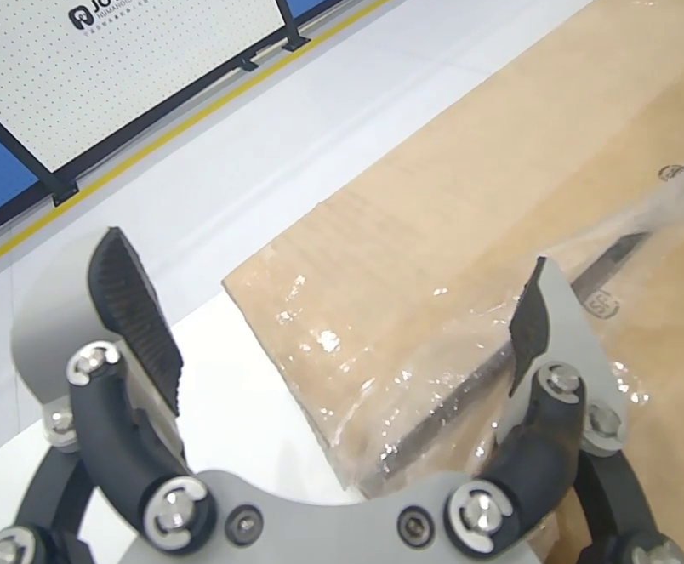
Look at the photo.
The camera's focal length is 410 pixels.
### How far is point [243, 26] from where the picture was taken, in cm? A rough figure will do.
202

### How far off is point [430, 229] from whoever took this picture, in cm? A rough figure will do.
17

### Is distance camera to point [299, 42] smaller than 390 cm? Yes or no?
yes

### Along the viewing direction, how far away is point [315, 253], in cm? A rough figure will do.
18

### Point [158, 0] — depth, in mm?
1726

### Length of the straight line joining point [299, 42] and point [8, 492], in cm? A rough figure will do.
244

